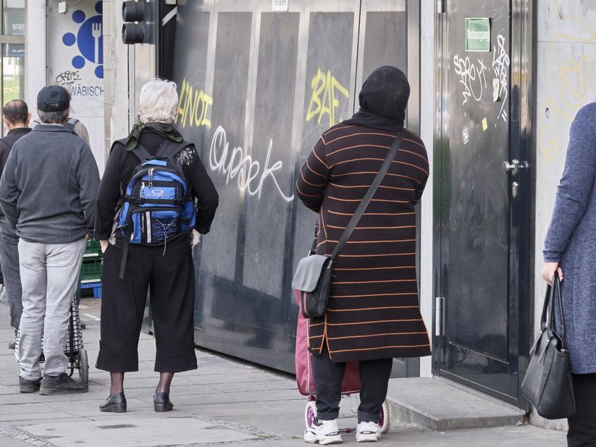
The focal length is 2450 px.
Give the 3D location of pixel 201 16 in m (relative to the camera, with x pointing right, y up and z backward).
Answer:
(-0.75, 1.62, -19.11)

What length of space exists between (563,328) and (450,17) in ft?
15.8

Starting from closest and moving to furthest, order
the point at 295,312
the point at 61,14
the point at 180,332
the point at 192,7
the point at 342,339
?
the point at 342,339, the point at 180,332, the point at 295,312, the point at 192,7, the point at 61,14

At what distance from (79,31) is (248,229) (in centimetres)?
998

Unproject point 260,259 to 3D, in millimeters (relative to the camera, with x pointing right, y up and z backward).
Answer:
(-265, -255, -17215)

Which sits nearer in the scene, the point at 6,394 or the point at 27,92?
the point at 6,394

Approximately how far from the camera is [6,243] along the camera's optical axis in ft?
54.2

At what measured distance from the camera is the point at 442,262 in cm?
1383

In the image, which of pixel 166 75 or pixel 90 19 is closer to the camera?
pixel 166 75

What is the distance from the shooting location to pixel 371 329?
11337 millimetres

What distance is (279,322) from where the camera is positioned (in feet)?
54.9

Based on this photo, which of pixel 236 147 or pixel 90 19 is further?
pixel 90 19

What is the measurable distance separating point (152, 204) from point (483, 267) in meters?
1.79

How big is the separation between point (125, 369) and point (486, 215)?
2163 millimetres

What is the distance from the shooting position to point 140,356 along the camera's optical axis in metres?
18.0

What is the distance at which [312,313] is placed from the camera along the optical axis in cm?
1128

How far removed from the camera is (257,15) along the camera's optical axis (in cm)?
1757

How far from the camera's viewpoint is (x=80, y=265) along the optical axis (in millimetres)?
14805

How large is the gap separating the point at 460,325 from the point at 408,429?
1206mm

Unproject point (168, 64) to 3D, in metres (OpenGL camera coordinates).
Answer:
(-1.07, 1.31, -20.12)

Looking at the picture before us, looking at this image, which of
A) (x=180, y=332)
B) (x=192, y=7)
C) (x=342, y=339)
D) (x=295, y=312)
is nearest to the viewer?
(x=342, y=339)

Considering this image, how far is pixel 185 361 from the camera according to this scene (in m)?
13.5

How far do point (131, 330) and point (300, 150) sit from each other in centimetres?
337
